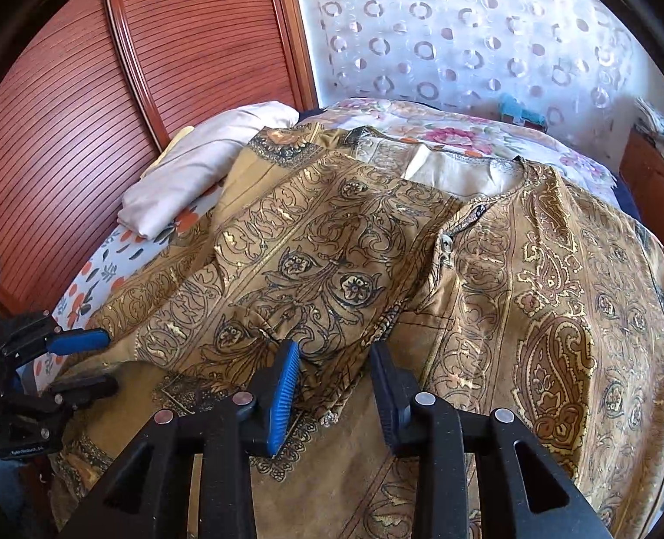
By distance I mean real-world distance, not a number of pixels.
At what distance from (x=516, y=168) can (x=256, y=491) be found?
344 millimetres

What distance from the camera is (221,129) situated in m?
0.294

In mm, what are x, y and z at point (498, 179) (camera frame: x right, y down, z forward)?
(162, -90, 218)

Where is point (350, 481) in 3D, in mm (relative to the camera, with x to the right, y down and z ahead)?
(8, 93, 92)

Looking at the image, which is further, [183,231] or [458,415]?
[183,231]

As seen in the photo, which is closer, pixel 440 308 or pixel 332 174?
pixel 440 308

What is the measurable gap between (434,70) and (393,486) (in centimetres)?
204.8

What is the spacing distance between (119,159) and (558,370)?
0.920 m

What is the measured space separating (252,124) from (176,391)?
1.007 ft

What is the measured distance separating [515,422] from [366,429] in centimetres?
6.9

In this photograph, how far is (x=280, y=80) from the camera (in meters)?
0.944

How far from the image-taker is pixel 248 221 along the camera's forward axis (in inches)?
7.60

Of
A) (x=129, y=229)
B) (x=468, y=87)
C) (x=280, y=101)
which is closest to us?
(x=129, y=229)

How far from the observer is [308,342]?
0.140m

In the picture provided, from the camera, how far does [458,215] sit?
0.178m

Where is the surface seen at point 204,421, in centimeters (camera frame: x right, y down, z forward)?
(-3.9, 4.6, 6.6)

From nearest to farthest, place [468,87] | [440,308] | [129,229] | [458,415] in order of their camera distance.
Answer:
[458,415], [440,308], [129,229], [468,87]

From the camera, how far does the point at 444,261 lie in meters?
0.154

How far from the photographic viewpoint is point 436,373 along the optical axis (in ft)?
0.362

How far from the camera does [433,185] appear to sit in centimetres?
22.0

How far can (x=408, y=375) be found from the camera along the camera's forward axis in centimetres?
9.0

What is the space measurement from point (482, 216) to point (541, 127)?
1752 mm

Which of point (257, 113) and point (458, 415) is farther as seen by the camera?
point (257, 113)
